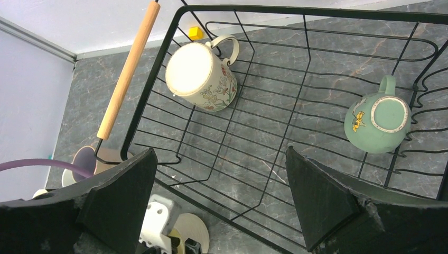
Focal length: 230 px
**In this frame rotated by 180 degrees, is the floral mug seen at 199,76 to the left or right of the wooden handle?**
Left

**Which is horizontally closer to the right edge of the image, the wooden handle or the floral mug seen at 199,76?**
The floral mug

**Turn the image a quarter turn anticlockwise: which of the pale green mug seen at 377,123 or the wooden handle is then nearer the right-hand edge?**
The pale green mug

